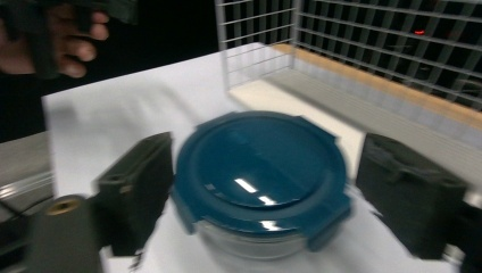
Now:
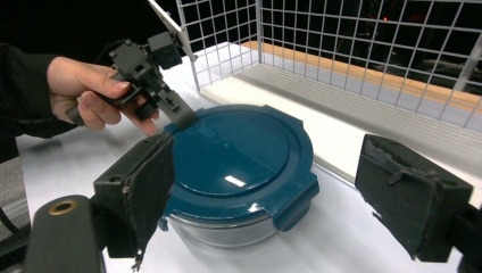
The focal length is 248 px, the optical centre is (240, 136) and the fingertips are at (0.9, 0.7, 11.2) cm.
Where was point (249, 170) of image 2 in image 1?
[279, 184]
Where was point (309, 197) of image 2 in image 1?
[342, 221]
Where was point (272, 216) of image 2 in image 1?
[305, 237]
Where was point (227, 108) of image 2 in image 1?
[259, 114]
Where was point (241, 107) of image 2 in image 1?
[274, 115]
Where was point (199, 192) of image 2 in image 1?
[226, 201]
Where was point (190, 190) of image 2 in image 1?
[217, 197]
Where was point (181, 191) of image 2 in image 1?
[208, 197]
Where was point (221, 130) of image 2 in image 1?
[252, 137]
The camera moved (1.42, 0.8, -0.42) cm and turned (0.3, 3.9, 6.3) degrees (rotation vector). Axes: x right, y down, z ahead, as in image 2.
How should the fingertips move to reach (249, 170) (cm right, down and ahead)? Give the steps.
In image 1: (279, 184)
Lens distortion: small
Corrected for the turn = (279, 184) rotated by (-0.3, -3.9, -6.3) degrees = (267, 181)
Shift in x = 267 - 249 = 18 px
Pixels from centre = 267 - 240 = 27 px
Depth = (focal length × move right - pixels from centre × move ahead) / shift = (248 × 1.42 - 27 × (-0.42)) / 18 = (352.16 - (-11.34)) / 18 = 363.5 / 18 = 20.2 cm
Right of the camera = (x - centre x) × depth / focal length = (249 - 240) × 20.2 / 248 = 0.7 cm
Down from the camera = (y - centre y) × depth / focal length = (170 - 136) × 20.2 / 248 = 2.8 cm
From the fingertips = (right, down, depth) - fingertips = (0.7, 2.8, 20.2) - (0.9, 0.7, 11.2) = (-0.2, 2.1, 9.0) cm
Is that point where the fingertips would close? no
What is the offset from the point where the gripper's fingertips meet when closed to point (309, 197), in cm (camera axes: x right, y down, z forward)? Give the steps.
In image 1: (342, 221)
Lens distortion: small
Corrected for the turn = (342, 221) rotated by (-0.3, -3.9, -6.3) degrees = (331, 210)
Shift in x = 331 - 309 = 22 px
Pixels from centre = 331 - 240 = 91 px
Depth = (focal length × move right - pixels from centre × move ahead) / shift = (248 × 1.42 - 91 × (-0.42)) / 22 = (352.16 - (-38.22)) / 22 = 390.38 / 22 = 17.7 cm
Right of the camera = (x - centre x) × depth / focal length = (309 - 240) × 17.7 / 248 = 4.9 cm
Down from the camera = (y - centre y) × depth / focal length = (197 - 136) × 17.7 / 248 = 4.4 cm
From the fingertips = (right, down, depth) - fingertips = (4.9, 4.4, 17.7) - (0.9, 0.7, 11.2) = (4.0, 3.7, 6.5) cm
Is that point where the fingertips would close? no
